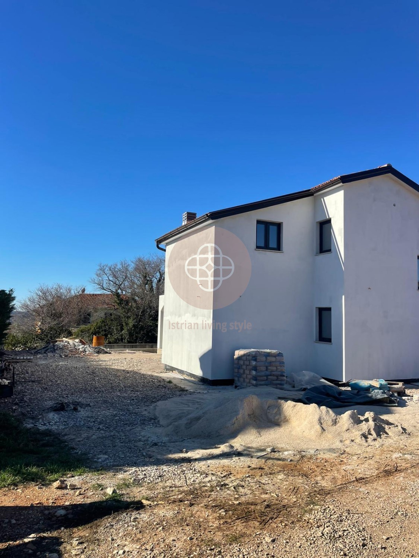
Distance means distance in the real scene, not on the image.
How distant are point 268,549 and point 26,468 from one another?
344cm

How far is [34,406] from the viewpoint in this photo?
29.9 ft

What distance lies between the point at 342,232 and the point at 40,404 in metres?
10.2

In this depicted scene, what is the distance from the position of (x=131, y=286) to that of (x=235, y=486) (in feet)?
92.3

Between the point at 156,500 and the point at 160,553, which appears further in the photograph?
the point at 156,500

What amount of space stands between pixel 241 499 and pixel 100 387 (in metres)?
8.40

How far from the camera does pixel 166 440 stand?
6938 mm

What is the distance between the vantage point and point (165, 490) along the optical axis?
15.4ft

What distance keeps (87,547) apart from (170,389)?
8.61 m

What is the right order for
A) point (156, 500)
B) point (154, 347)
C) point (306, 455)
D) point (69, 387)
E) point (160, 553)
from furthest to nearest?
1. point (154, 347)
2. point (69, 387)
3. point (306, 455)
4. point (156, 500)
5. point (160, 553)

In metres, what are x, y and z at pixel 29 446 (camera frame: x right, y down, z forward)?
(-2.80, 2.61, 6.19)

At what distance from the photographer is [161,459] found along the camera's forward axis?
5.90 meters

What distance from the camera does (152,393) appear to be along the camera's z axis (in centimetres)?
1119

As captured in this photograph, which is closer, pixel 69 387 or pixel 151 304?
pixel 69 387

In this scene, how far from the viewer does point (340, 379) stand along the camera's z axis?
1267cm

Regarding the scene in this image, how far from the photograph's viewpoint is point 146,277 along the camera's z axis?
3250 centimetres

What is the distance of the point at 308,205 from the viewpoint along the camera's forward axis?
573 inches

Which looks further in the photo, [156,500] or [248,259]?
[248,259]

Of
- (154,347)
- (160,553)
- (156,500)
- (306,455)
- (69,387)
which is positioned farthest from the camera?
(154,347)

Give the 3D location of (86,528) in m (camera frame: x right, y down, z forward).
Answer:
(-1.17, 2.36, 3.76)

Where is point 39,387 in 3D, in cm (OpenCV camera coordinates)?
(-487, 311, 1138)

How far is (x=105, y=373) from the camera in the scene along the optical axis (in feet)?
49.1

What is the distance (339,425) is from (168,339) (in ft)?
34.6
